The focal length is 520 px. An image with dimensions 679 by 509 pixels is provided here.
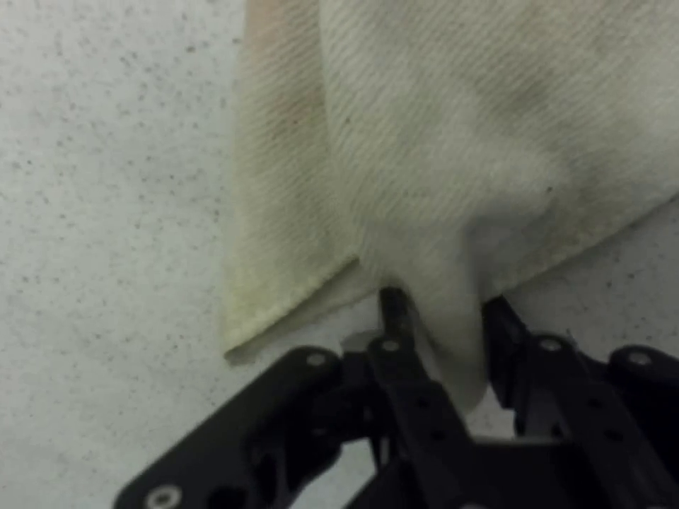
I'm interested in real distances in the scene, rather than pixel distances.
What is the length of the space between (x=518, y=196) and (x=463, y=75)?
0.033 meters

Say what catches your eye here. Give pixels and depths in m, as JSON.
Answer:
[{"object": "folded white towel", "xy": [474, 141], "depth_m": 0.128}]

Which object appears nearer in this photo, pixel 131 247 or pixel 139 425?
pixel 131 247

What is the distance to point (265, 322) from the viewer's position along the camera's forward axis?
0.522ft

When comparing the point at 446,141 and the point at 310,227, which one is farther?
the point at 310,227

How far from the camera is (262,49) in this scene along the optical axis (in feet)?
0.433

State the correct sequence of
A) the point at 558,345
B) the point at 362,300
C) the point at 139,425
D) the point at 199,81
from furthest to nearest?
the point at 139,425 > the point at 362,300 > the point at 199,81 > the point at 558,345

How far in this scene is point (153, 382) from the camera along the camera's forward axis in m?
0.212

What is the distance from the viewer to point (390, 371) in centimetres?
11.6

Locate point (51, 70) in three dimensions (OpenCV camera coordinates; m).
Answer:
(-0.083, -0.053, 0.151)

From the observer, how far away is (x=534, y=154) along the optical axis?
0.131 m

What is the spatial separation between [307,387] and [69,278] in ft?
0.402

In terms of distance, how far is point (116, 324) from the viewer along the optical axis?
0.649 feet

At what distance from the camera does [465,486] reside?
2.93 inches

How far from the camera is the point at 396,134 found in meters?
0.126

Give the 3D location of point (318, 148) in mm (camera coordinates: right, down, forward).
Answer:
(-6, -29, 141)

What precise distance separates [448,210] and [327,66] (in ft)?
0.153

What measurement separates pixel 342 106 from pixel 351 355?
6.2 centimetres
